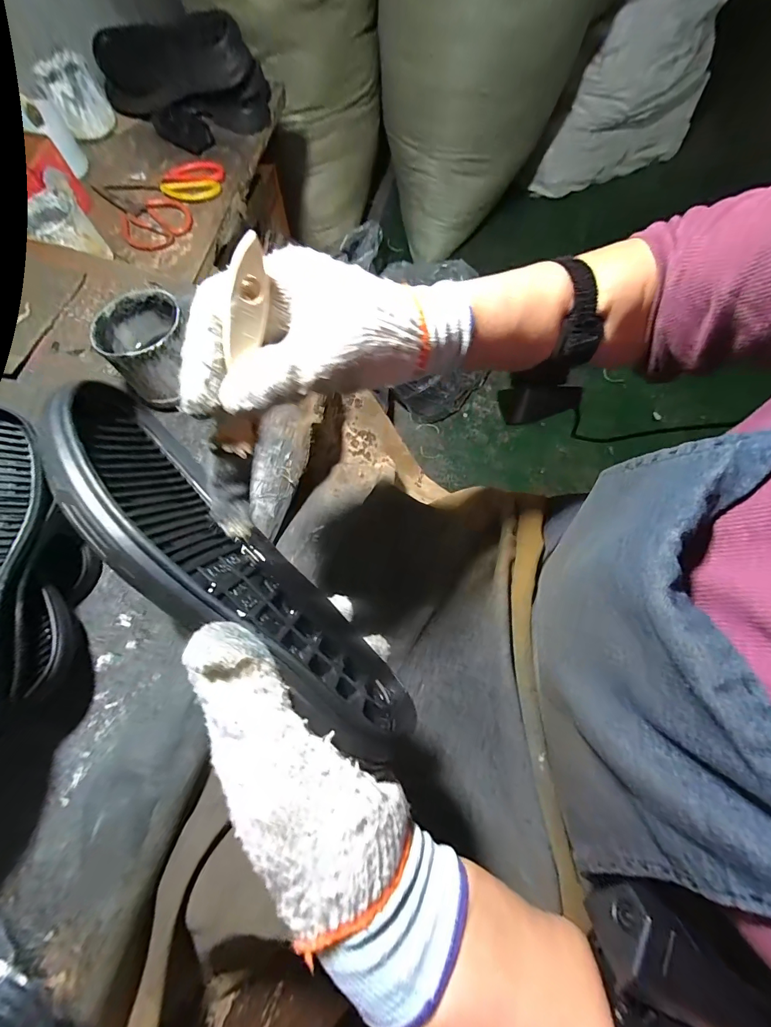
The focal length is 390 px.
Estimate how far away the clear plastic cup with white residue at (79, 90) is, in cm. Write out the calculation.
Edge pixels: (49, 56), (102, 139)
Real size across the view ≈ 17.8 cm
Apparent size = √((102 - 49)² + (139 - 56)²) = 98 px
Depth = focal length × real size / apparent size = 390 × 17.8 / 98 = 70.8 cm
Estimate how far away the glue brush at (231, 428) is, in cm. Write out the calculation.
Edge pixels: (252, 229), (227, 535)
Real size across the view ≈ 17.3 cm
Apparent size = √((252 - 227)² + (535 - 229)²) = 307 px
Depth = focal length × real size / apparent size = 390 × 17.3 / 307 = 22.0 cm
